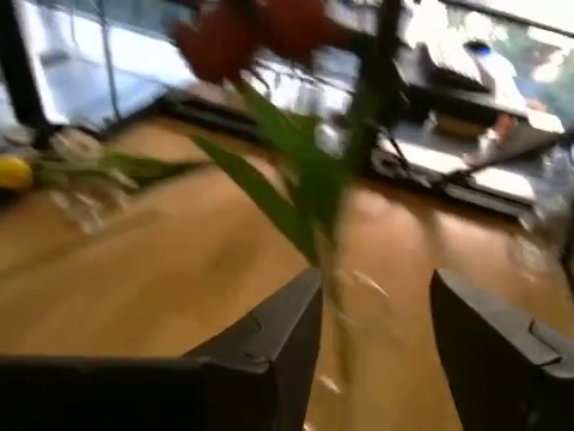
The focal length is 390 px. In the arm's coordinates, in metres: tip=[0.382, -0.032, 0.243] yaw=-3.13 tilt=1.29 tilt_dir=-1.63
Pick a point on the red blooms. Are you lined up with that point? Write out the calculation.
Red blooms: pixel (249, 29)
Spot straight below the gripper: below the image
Offset right in the image ≈ -0.060 m
Offset up in the image ≈ 0.125 m
Image right, in the arm's axes = (cos(yaw), sin(yaw)) = (cos(-3.13), sin(-3.13)) = (-1.000, -0.012)
Image up, in the arm's axes = (-sin(yaw), cos(yaw)) = (0.012, -1.000)
Move = offset right * image right + offset up * image up = -0.060 * (-1.000, -0.012) + 0.125 * (0.012, -1.000) = (0.061, -0.124) m
New position = tip + move = (0.382, -0.032) + (0.061, -0.124) = (0.443, -0.156) m
Length of the move = sqrt(0.061^2 + (-0.124)^2) = 0.138 m
Lined up (within 0.02 m)? 0.138 >= 0.02, so no
